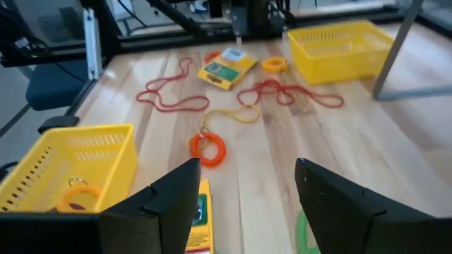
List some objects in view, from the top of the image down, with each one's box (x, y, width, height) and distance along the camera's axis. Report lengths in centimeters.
- yellow plastic basket: [288, 20, 105, 65]; 45.2 cm
- yellow crayon box: [198, 47, 58, 43]; 42.5 cm
- red string: [136, 57, 74, 56]; 49.4 cm
- blue chair: [25, 60, 63, 51]; 108.9 cm
- red string: [237, 79, 107, 30]; 40.0 cm
- yellow string: [200, 104, 60, 44]; 35.7 cm
- yellow plastic basket: [0, 124, 138, 88]; 29.7 cm
- orange ring: [190, 132, 36, 35]; 29.7 cm
- yellow crayon box: [186, 179, 28, 75]; 21.4 cm
- orange ring: [56, 185, 46, 27]; 23.7 cm

